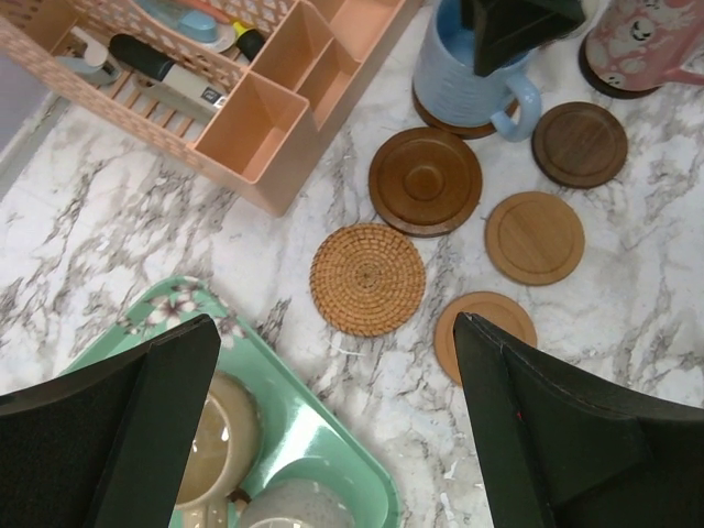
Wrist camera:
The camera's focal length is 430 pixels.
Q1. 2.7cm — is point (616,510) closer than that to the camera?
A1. No

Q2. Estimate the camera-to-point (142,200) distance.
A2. ~43.9cm

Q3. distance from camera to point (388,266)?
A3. ~40.3cm

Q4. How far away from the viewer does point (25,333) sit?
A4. ~42.0cm

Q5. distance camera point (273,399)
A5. ~38.7cm

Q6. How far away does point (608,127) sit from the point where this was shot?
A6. ~41.3cm

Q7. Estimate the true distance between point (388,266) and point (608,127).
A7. ~25.3cm

